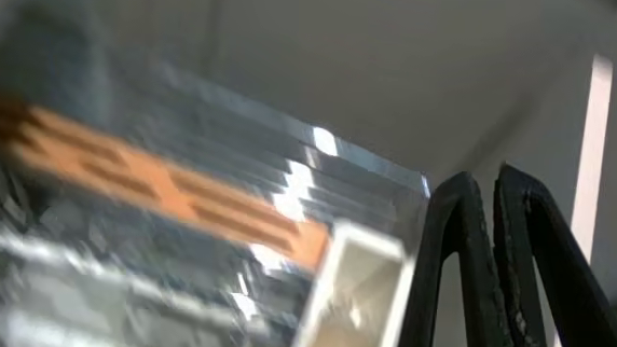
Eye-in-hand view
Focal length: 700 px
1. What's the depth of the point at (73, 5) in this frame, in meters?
The camera is 0.631 metres from the point at (73, 5).
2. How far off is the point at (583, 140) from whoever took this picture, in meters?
Somewhere near 0.479 metres.
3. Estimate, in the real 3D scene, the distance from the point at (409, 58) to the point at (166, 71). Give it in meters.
Roughly 0.271 metres in a straight line.
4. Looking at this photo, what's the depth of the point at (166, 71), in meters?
0.794 metres, roughly.
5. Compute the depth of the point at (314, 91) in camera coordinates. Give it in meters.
It's about 0.759 metres away.
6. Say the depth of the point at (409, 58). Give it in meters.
About 0.673 metres from the camera.
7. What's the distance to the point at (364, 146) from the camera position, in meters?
Looks like 0.818 metres.
